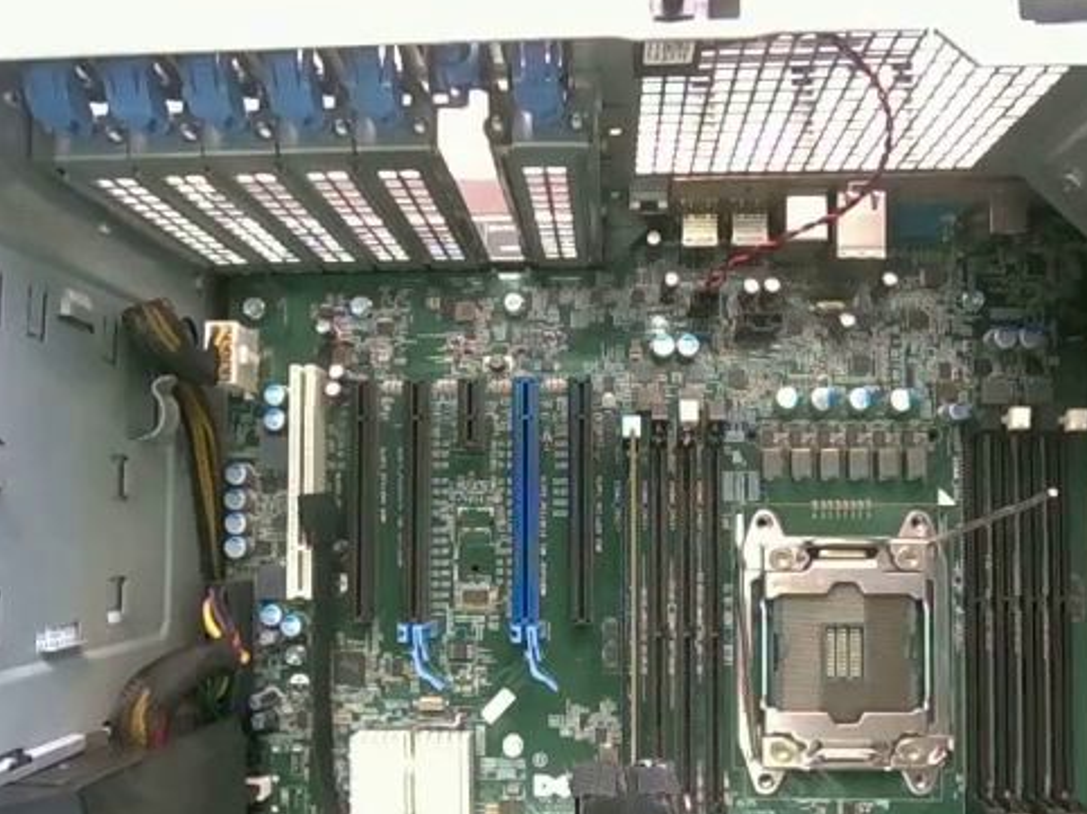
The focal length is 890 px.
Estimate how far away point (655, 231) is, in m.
0.323
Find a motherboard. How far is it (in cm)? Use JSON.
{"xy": [648, 501], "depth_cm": 32.8}
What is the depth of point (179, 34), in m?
0.189
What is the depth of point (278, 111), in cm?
22.0
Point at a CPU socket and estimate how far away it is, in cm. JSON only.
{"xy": [842, 682], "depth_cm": 32.1}
